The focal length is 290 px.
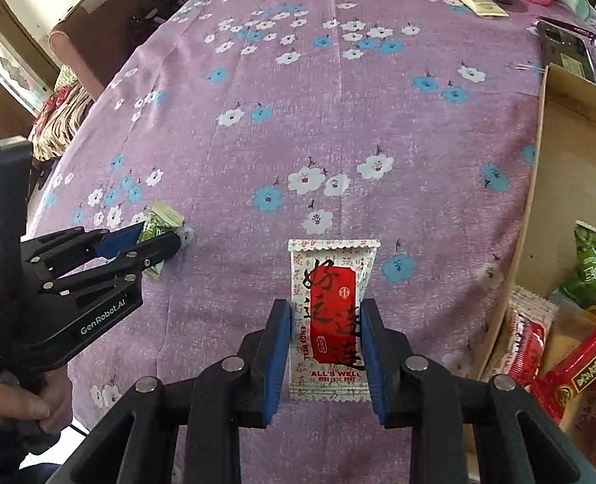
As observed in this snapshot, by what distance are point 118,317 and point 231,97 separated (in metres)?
0.231

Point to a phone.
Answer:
(567, 52)

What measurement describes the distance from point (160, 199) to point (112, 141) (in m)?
0.161

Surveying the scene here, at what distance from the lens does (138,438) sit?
0.164 ft

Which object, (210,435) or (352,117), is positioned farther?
(352,117)

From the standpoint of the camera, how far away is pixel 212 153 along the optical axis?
243 millimetres

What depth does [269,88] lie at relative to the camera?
0.255 m

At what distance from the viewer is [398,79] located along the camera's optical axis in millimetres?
221

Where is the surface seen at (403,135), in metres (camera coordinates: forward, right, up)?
(0.199, 0.078, 0.080)

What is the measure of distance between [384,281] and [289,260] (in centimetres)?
6.2

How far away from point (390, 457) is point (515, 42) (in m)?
0.405

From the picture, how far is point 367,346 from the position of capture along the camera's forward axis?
9.6cm

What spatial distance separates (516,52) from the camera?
0.198 m

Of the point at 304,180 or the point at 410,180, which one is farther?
the point at 304,180

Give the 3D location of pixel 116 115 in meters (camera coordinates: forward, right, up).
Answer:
(0.329, -0.262, 0.173)

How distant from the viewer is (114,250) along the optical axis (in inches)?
7.47

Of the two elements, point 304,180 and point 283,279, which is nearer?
point 283,279

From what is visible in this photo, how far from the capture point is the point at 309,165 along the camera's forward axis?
0.689 feet
